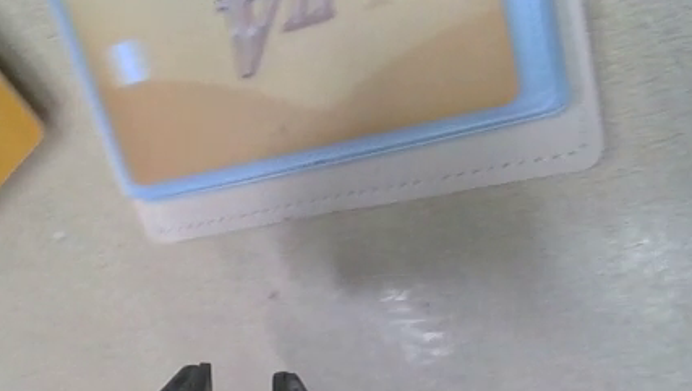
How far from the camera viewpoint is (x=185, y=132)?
5.85 inches

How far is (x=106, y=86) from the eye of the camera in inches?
5.89

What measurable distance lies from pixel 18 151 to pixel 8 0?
0.114 feet

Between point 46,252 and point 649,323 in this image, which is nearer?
point 649,323

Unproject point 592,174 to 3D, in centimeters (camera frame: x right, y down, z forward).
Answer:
(4.7, -0.4, 14.0)

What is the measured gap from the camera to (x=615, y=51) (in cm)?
13.1

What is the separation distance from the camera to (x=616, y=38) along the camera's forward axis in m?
0.130

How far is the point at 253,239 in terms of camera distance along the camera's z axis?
167 mm

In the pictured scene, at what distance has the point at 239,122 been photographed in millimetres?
147

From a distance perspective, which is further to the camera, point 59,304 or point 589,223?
point 59,304

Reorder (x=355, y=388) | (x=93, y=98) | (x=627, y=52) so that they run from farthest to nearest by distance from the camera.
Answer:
(x=355, y=388) > (x=93, y=98) > (x=627, y=52)

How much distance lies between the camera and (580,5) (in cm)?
13.0

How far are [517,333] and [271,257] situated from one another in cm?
5.9

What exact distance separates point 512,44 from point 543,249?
0.145 feet

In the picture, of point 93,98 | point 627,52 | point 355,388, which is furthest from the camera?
point 355,388

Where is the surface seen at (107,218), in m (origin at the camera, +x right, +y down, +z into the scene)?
(-0.062, 0.006, 0.177)

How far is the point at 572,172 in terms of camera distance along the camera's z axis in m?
0.141

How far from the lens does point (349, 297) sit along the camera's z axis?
0.543ft

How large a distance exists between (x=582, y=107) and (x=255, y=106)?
0.207 feet

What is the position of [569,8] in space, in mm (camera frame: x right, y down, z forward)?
(39, -32, 130)

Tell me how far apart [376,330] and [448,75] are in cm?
6.5

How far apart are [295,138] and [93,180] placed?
61mm

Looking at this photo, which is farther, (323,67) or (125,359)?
(125,359)
